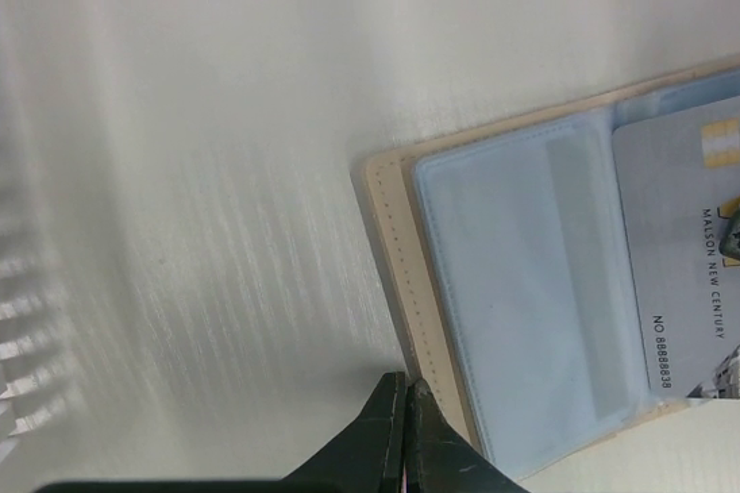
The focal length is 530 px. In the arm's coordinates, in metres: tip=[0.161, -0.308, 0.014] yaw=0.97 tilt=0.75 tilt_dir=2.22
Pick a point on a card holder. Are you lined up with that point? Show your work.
Card holder: pixel (520, 207)
Going straight down, the gripper lands at: (400, 388)
Gap right in the image ≈ 0.033 m
Gap up in the image ≈ 0.051 m
Image right, in the arm's axes = (cos(yaw), sin(yaw)) = (cos(0.97), sin(0.97)) = (0.565, 0.825)
Image up, in the arm's axes = (-sin(yaw), cos(yaw)) = (-0.825, 0.565)
Move = gap right * image right + gap up * image up = 0.033 * (0.565, 0.825) + 0.051 * (-0.825, 0.565) = (-0.023, 0.056) m
Target = tip + move = (0.161, -0.308) + (-0.023, 0.056) = (0.138, -0.252) m
Length of the move = sqrt((-0.023)^2 + 0.056^2) = 0.061 m
Lined up (within 0.02 m)? 0.061 >= 0.02, so no
